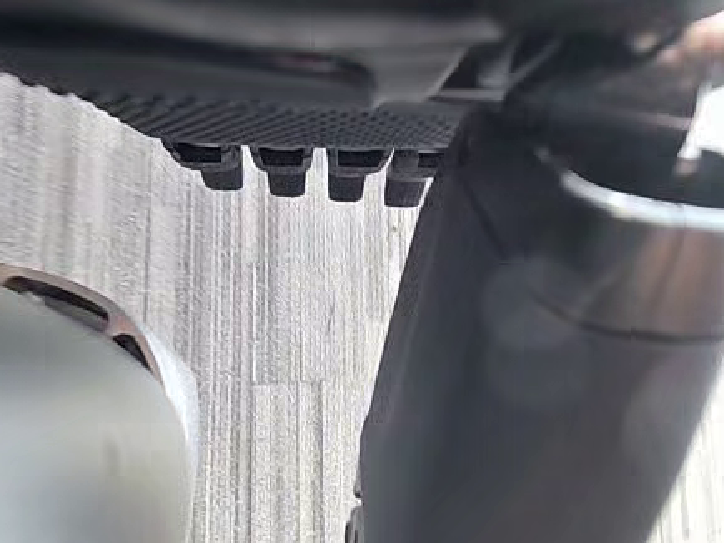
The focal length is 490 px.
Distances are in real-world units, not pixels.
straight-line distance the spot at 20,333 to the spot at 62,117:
0.534 meters.
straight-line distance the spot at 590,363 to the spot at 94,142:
0.641 meters.
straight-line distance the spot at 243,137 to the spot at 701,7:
0.058 meters.
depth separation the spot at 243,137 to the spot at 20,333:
0.049 meters.
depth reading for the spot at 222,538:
0.625 meters.
